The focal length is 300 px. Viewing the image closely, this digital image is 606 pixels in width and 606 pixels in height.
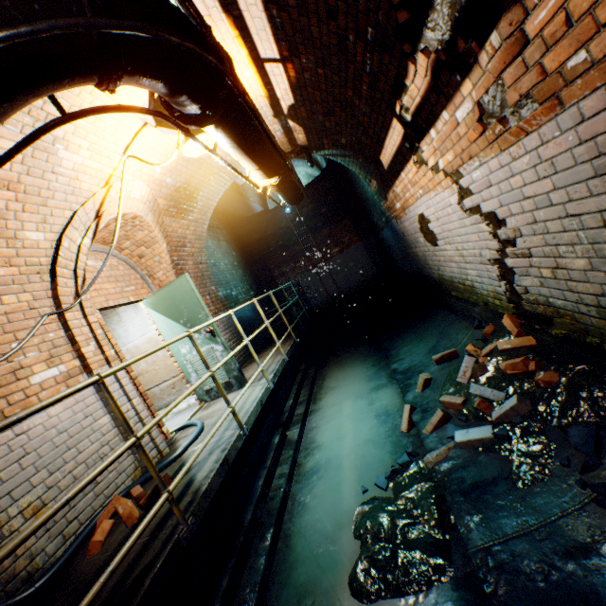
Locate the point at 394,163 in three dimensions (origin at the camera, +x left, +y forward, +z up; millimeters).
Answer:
(-1317, 4367, 2013)

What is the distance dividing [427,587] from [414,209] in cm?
445

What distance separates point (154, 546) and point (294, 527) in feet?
4.68

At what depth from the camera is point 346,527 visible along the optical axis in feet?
8.93

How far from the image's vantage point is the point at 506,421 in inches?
102

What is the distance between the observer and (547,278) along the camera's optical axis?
2.36 meters

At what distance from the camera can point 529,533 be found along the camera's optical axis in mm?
1840

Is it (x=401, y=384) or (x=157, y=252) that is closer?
(x=401, y=384)

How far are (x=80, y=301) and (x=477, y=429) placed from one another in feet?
14.5

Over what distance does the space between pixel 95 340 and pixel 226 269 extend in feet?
18.4

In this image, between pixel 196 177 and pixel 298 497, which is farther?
pixel 196 177

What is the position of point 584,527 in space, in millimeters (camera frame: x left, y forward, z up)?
(-1574, 1693, -1257)

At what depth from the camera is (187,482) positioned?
2.80 m

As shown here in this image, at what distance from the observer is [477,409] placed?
2.85 m

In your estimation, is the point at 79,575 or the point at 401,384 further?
the point at 401,384

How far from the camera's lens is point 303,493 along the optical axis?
135 inches

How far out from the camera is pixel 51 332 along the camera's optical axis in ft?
11.0

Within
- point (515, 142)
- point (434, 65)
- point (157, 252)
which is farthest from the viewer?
point (157, 252)

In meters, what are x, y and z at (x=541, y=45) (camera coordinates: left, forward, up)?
(-1.13, 1.44, 1.22)

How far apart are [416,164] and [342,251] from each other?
25.3 feet

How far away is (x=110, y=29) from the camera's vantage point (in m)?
1.35

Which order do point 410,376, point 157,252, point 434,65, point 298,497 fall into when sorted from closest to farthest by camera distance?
1. point 434,65
2. point 298,497
3. point 410,376
4. point 157,252

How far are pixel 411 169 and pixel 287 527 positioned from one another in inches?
173
